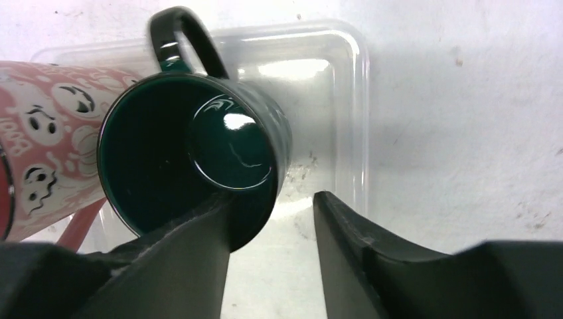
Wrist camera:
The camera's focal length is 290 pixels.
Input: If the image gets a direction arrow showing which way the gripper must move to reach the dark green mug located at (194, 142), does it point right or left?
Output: left
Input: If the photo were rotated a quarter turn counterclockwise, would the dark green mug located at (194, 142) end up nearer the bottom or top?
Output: bottom
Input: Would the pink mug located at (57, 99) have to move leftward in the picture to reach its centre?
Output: no
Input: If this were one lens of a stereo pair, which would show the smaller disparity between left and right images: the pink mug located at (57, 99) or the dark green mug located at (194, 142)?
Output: the dark green mug
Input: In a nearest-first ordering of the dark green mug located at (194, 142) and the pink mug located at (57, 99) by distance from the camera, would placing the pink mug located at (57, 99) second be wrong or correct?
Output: wrong
